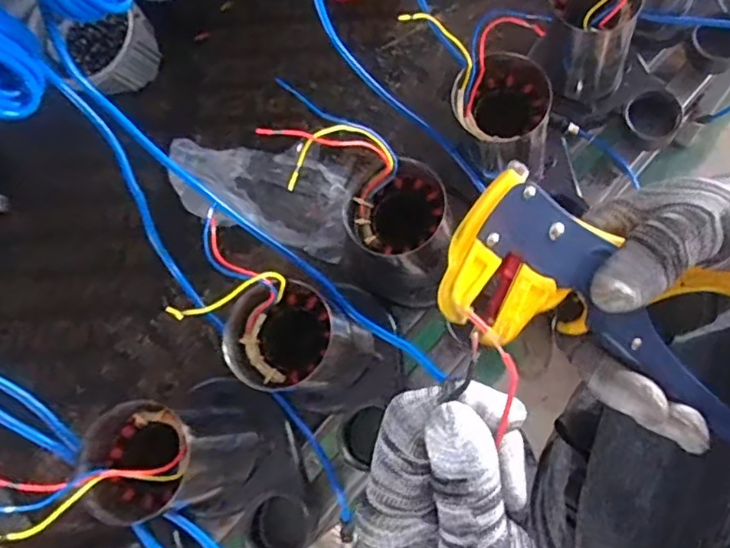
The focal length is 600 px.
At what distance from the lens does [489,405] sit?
0.234 m

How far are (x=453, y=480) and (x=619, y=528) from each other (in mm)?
185

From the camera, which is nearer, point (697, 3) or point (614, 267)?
point (614, 267)

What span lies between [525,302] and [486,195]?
0.048 metres

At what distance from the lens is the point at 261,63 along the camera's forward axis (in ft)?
2.607

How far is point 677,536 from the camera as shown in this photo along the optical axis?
288 mm

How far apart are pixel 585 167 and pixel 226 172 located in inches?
16.65

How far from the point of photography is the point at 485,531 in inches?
8.80

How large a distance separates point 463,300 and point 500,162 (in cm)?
42.0

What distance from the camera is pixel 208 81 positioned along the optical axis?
826 mm

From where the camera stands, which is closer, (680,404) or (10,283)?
(680,404)

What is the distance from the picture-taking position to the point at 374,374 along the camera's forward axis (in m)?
0.632

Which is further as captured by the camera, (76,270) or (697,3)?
(76,270)

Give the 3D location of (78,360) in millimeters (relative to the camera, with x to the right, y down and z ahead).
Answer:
(-310, 94, 764)

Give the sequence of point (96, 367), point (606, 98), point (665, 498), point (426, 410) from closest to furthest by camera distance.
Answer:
point (426, 410), point (665, 498), point (606, 98), point (96, 367)

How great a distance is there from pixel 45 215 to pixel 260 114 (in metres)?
0.276

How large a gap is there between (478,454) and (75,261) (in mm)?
680

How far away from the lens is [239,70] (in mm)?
809

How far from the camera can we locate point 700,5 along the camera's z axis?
0.651m

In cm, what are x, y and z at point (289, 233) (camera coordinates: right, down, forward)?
(-7.8, -4.8, 71.0)

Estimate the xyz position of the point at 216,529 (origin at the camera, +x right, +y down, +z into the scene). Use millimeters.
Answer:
(-144, 262, 687)

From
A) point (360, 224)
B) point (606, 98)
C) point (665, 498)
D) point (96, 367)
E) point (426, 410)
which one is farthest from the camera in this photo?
point (96, 367)

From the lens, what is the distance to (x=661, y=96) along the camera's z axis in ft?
2.060
